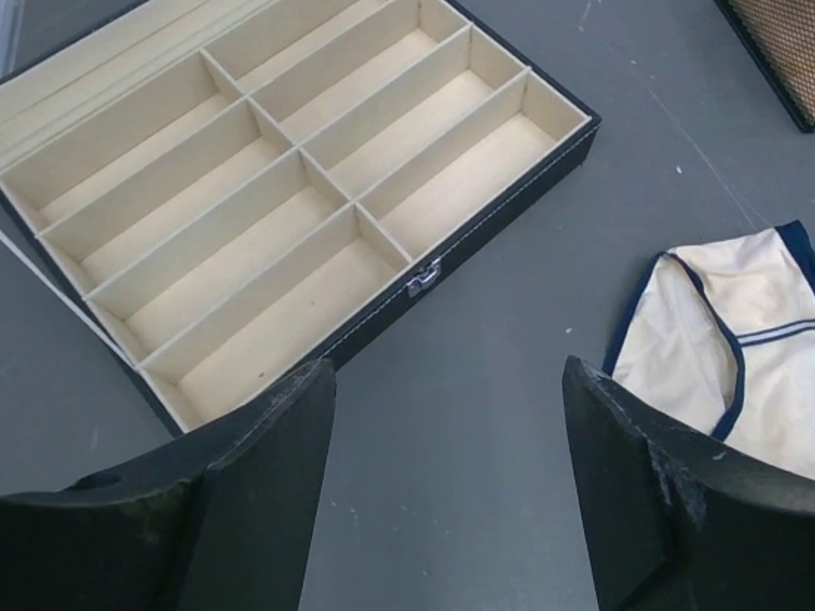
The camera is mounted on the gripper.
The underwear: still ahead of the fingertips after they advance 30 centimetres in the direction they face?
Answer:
no
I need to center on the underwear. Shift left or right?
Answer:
right
